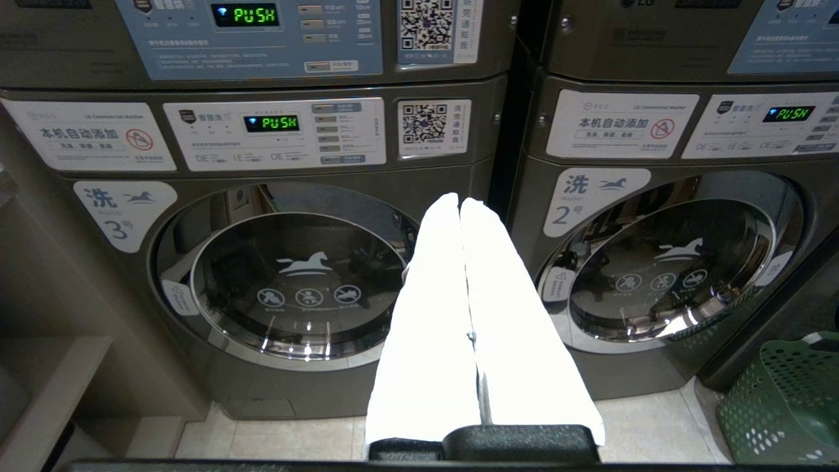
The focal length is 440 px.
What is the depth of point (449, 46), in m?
0.528
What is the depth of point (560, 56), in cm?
56.2
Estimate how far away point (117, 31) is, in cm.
47.4
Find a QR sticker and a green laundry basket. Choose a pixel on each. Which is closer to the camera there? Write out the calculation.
QR sticker: pixel (432, 118), depth ≈ 59.7 cm
Green laundry basket: pixel (779, 410), depth ≈ 99.1 cm
Comparison: 59.7 < 99.1
Closer to the camera: QR sticker
